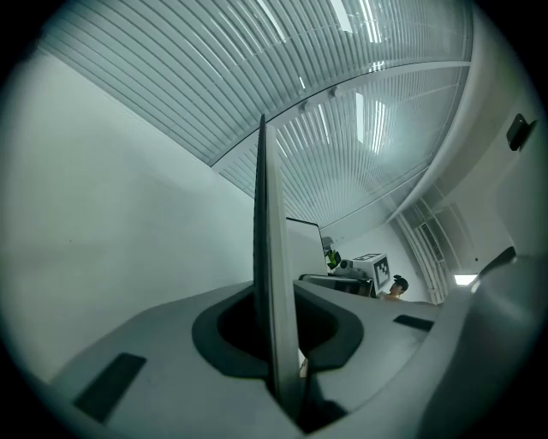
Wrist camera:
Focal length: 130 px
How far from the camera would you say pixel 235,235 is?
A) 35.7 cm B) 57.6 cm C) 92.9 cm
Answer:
A
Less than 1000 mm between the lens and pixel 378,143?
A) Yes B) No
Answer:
A
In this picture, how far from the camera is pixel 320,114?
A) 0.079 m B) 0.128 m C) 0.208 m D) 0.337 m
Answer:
D
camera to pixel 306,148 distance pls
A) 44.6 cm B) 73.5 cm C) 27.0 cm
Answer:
A
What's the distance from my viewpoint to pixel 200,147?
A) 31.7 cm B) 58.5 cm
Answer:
A
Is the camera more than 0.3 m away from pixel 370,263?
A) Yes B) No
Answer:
B
